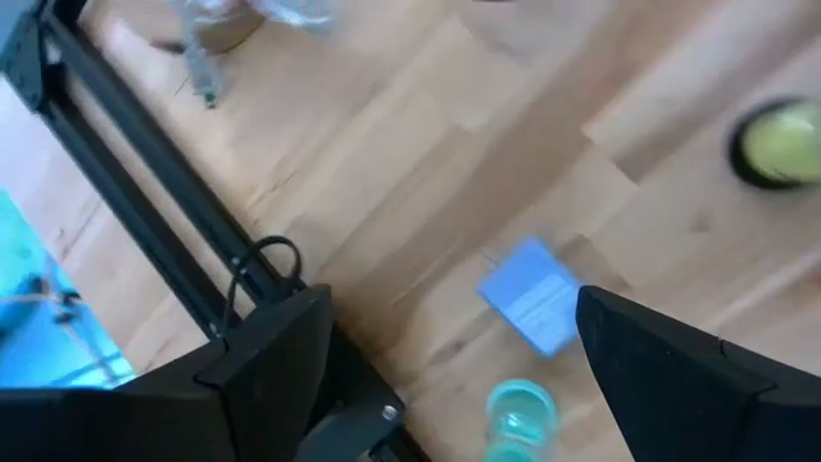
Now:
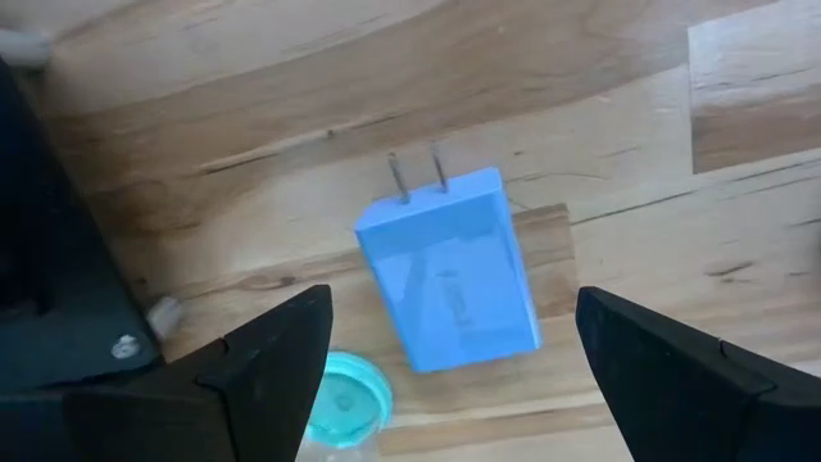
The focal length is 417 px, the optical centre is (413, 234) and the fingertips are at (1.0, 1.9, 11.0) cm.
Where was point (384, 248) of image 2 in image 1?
[496, 292]
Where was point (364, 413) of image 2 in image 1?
[539, 416]
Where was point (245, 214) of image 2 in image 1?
[419, 321]
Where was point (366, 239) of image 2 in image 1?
[488, 294]
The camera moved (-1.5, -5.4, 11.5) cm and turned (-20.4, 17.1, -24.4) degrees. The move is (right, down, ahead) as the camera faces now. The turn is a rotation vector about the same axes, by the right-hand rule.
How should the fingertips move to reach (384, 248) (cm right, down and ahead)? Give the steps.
Same point in image 1: (496, 292)
Lens distortion: small
With the camera's turn undone = (496, 292) rotated by (20.4, -17.1, 24.4) degrees = (373, 148)
Disparity in y = 148 − 248 = -100 px
Pixels from centre = 148 − 234 = -86 px
Depth = (focal length × move down − pixels from centre × move ahead) / disparity = (417 × (-5.4) − (-86) × 11.5) / (-100) = (-2251.8 − (-989)) / (-100) = -1262.8 / (-100) = 12.6 cm
Right of the camera = (x − centre x) × depth / focal length = (384 − 413) × 12.6 / 417 = -0.9 cm
Down from the camera = (y − centre y) × depth / focal length = (248 − 234) × 12.6 / 417 = 0.4 cm
From the fingertips = (right, down, depth) − fingertips = (-0.9, 0.4, 12.6) − (1.0, 1.9, 11.0) = (-1.9, -1.5, 1.6) cm
If I closed now, would that point be between the fingertips? no
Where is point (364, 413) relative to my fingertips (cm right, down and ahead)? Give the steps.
Same point in image 1: (539, 416)
Lens distortion: small
With the camera's turn undone = (539, 416) rotated by (20.4, -17.1, 24.4) degrees = (361, 264)
Disparity in y = 264 − 413 = -149 px
Pixels from centre = 264 − 234 = 30 px
Depth = (focal length × move down − pixels from centre × move ahead) / disparity = (417 × (-5.4) − 30 × 11.5) / (-149) = (-2251.8 − 345) / (-149) = -2596.8 / (-149) = 17.4 cm
Right of the camera = (x − centre x) × depth / focal length = (364 − 413) × 17.4 / 417 = -2.0 cm
Down from the camera = (y − centre y) × depth / focal length = (413 − 234) × 17.4 / 417 = 7.5 cm
From the fingertips = (right, down, depth) − fingertips = (-2.0, 7.5, 17.4) − (1.0, 1.9, 11.0) = (-3.0, 5.6, 6.4) cm
If I closed now, would that point be between the fingertips? no
